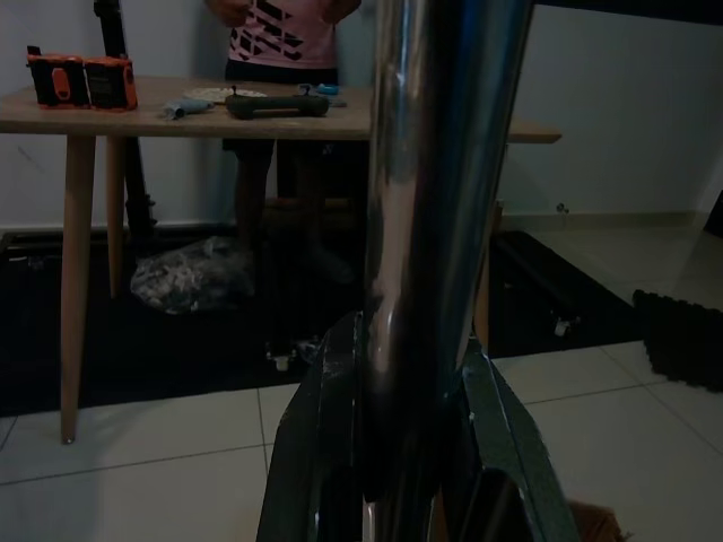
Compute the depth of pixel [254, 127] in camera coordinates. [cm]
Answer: 74 centimetres.
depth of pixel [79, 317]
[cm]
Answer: 83 centimetres.
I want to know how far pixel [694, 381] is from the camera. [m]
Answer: 1.21 metres.
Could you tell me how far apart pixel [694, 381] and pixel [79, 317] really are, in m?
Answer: 1.50 metres.
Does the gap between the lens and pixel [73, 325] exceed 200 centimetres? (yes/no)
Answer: No.
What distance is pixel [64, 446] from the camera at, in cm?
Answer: 89 centimetres.
